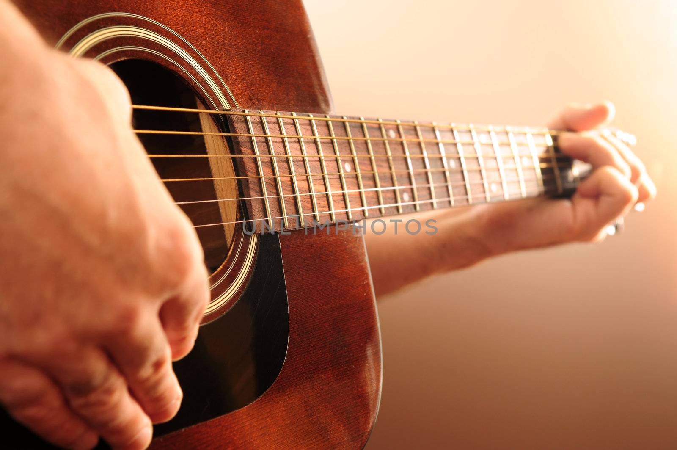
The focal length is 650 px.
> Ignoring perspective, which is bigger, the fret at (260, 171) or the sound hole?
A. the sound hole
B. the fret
A.
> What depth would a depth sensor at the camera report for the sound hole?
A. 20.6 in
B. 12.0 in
B.
